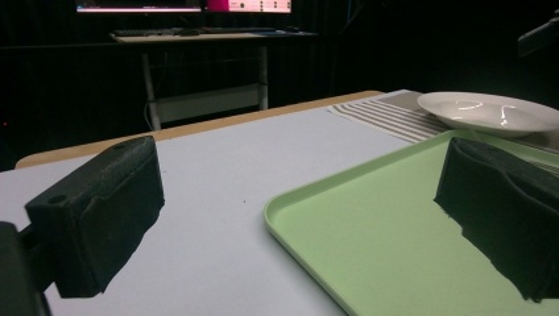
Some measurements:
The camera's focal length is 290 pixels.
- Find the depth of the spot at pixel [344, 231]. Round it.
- 25 cm, roughly.
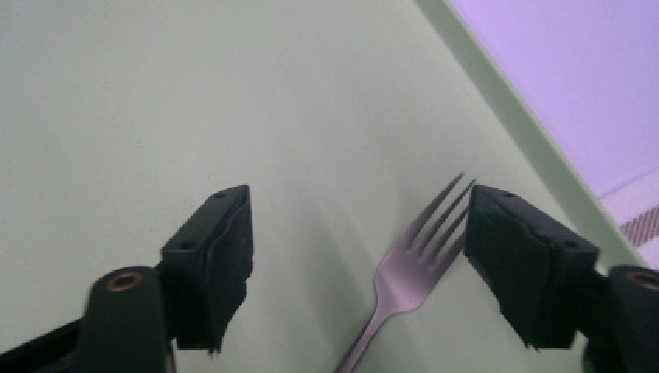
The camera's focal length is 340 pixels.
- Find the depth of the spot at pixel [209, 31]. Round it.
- 19 cm, roughly.
